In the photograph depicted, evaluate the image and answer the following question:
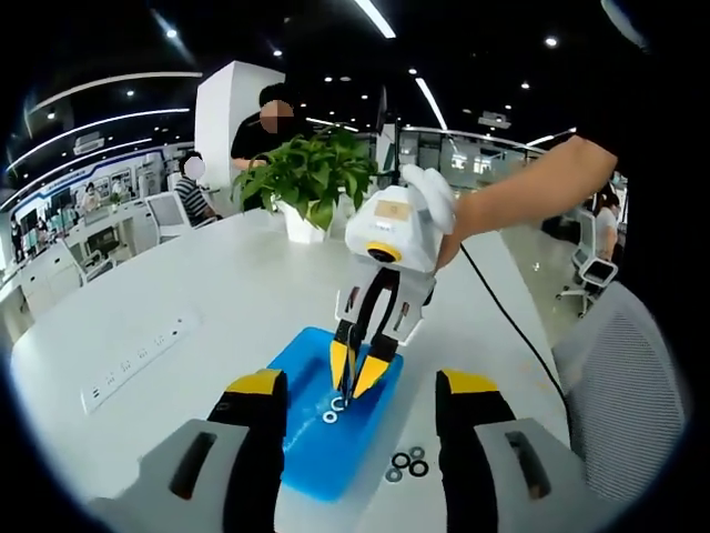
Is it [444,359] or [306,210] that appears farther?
[306,210]

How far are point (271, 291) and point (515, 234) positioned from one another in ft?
14.407

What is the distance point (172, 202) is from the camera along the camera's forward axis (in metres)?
1.295

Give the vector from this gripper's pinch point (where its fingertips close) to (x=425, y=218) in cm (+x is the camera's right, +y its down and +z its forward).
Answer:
(4.4, -9.5, 4.8)

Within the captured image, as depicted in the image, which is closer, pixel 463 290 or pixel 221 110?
pixel 463 290

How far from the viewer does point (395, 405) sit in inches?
8.98

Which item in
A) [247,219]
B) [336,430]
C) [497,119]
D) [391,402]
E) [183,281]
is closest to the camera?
[336,430]

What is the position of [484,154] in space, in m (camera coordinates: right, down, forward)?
(3.012, -2.741, 4.645)

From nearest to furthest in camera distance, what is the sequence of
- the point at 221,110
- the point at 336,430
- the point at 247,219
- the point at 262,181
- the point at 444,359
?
1. the point at 336,430
2. the point at 444,359
3. the point at 262,181
4. the point at 247,219
5. the point at 221,110

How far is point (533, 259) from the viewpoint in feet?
8.498

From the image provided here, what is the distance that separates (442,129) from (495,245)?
548.3cm

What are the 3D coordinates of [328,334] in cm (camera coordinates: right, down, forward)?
(-3.6, 7.7, 26.3)

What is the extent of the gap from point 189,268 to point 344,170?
0.484 m

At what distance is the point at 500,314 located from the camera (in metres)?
0.376

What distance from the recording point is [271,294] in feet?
1.388

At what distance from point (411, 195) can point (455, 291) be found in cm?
34.7

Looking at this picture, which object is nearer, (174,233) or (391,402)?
(391,402)

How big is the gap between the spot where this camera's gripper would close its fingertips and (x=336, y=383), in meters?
0.101

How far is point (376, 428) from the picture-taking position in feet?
0.662

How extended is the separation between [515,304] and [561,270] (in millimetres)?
3070

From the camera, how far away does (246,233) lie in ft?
2.487

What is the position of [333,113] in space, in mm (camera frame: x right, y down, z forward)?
(-617, -3572, 4583)

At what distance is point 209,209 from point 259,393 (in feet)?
6.727

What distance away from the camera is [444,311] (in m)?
0.390

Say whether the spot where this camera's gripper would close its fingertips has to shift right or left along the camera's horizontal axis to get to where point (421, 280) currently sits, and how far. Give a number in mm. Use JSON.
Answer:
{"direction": "right", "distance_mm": 51}

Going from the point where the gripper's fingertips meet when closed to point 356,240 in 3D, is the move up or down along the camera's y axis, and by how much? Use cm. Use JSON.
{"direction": "up", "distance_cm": 7.9}

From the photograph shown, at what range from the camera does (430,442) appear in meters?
0.182
